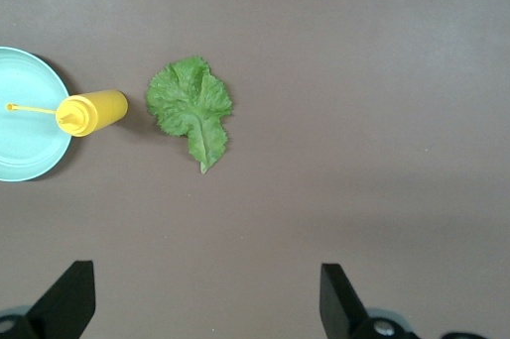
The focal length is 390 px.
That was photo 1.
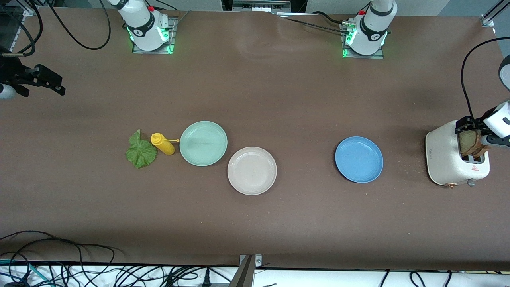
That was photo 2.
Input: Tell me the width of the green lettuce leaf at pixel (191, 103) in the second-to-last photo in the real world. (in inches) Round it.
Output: About 6 in.
